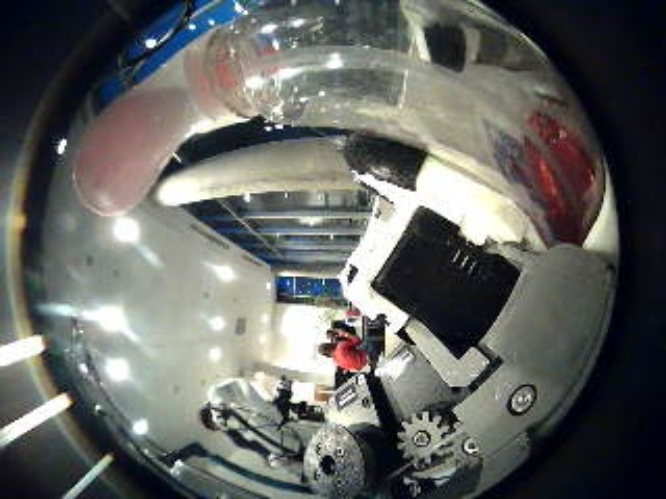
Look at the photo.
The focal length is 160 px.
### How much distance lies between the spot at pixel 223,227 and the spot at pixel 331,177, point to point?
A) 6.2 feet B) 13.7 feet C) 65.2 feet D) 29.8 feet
B)

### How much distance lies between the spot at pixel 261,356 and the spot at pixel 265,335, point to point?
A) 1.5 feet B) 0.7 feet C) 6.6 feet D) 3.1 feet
D)

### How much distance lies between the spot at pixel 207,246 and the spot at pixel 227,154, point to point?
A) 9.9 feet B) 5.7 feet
A)

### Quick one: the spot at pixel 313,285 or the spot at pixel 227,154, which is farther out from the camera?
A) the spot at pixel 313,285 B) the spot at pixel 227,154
A)

